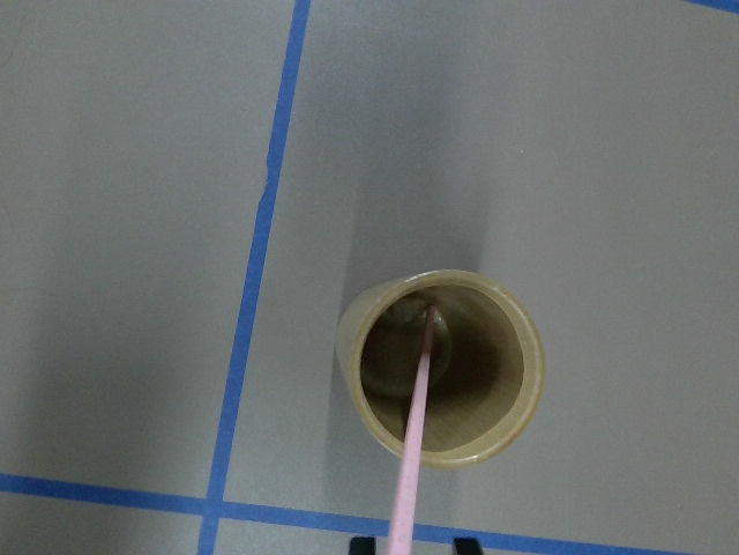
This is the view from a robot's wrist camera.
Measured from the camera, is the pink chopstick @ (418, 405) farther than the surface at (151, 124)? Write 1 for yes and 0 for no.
0
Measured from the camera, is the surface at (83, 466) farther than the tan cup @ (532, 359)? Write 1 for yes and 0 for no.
1
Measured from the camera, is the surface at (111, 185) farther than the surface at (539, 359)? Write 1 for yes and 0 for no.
1
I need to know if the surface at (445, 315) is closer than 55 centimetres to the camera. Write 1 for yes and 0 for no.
1
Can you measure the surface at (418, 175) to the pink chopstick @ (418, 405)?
17.4 centimetres
